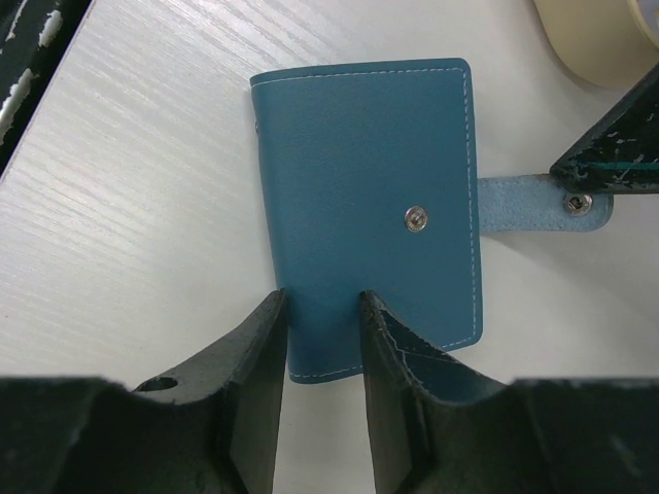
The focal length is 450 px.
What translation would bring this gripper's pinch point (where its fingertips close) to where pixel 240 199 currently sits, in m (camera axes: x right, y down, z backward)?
(-0.029, -0.034, -0.008)

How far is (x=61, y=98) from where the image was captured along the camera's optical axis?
0.454 feet

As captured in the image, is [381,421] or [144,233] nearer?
[381,421]

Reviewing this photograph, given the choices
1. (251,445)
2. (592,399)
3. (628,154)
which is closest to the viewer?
(592,399)

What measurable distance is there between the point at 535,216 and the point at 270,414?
4.73 inches

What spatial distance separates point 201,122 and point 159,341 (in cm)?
7.8

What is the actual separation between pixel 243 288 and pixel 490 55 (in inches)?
5.17

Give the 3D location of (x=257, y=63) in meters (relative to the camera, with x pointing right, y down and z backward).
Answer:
(-0.024, -0.063, -0.152)

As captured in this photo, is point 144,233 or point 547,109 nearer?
point 144,233

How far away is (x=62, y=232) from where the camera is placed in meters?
0.14

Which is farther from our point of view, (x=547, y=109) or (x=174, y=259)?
(x=547, y=109)

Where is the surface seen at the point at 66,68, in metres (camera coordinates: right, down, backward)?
(-0.082, -0.056, -0.138)

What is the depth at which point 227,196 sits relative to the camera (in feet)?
0.51

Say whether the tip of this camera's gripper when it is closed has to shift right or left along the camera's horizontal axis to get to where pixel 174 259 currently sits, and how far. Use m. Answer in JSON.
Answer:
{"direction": "left", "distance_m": 0.052}

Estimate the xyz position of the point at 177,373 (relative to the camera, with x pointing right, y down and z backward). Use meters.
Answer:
(-0.028, 0.023, -0.081)

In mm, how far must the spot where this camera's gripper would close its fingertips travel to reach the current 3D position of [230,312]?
37

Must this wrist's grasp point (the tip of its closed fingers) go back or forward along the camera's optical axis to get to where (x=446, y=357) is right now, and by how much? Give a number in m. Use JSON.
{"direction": "back", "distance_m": 0.060}

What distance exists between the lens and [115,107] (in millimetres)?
143

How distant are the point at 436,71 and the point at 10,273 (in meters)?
0.15

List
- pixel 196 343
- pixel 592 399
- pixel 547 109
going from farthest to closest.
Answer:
pixel 547 109, pixel 196 343, pixel 592 399

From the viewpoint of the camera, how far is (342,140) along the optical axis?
14.4 centimetres

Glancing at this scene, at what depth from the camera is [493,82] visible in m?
0.18

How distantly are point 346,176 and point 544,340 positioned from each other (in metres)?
0.13

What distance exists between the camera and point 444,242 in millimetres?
157

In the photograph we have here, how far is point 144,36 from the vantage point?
14.2cm

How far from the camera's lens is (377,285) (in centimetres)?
15.4

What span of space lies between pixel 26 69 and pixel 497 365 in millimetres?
208
